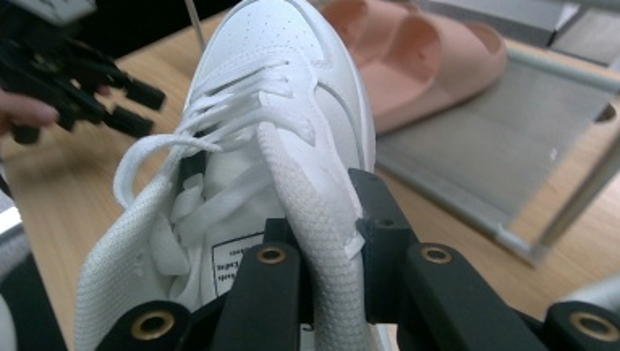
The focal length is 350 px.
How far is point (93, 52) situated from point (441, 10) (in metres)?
1.82

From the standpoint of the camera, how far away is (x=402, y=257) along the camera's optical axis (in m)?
0.08

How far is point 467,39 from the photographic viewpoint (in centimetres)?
37.7

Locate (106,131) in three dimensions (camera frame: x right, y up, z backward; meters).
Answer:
(-0.252, 0.054, -0.427)

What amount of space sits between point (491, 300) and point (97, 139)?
18.34 inches

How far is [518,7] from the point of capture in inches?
61.02

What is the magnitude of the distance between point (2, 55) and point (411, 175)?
0.36 m

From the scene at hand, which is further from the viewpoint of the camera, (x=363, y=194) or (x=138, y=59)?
(x=138, y=59)

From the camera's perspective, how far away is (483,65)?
38.8cm

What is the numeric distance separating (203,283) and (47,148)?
16.68 inches

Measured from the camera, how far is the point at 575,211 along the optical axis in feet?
0.72

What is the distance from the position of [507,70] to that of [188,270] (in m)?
0.45

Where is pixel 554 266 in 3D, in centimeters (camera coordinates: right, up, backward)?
(18.6, -6.9, -27.0)

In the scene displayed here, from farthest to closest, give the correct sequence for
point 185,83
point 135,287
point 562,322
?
point 185,83
point 135,287
point 562,322

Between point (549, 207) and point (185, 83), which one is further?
point (185, 83)

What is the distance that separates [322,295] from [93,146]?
43.1 cm

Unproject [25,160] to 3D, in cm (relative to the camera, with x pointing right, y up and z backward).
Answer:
(-33.8, 1.7, -40.6)

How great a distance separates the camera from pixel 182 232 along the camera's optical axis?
11.2 cm

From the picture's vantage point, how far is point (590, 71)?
408mm

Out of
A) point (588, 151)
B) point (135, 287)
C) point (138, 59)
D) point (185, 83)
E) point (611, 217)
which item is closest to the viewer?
point (135, 287)

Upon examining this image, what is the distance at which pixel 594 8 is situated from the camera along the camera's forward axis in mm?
161

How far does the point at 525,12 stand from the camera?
60.66 inches

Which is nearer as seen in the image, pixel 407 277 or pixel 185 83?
pixel 407 277
